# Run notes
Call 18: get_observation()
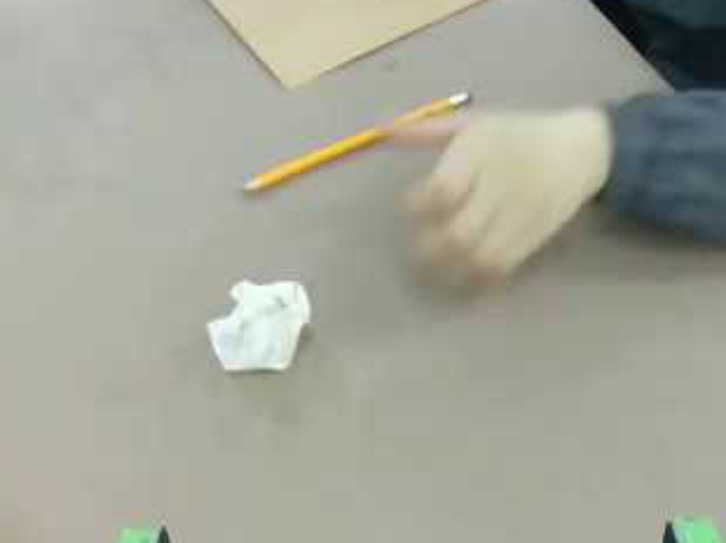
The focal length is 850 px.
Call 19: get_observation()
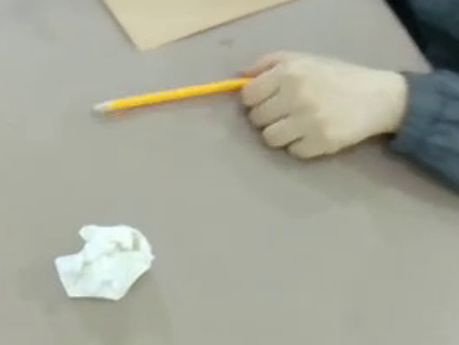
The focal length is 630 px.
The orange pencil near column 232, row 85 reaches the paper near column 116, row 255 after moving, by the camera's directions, 3 inches to the left, 6 inches down and 4 inches back.
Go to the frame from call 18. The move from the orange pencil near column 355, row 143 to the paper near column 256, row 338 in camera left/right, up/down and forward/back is 2 inches to the left, 5 inches down and 3 inches back.
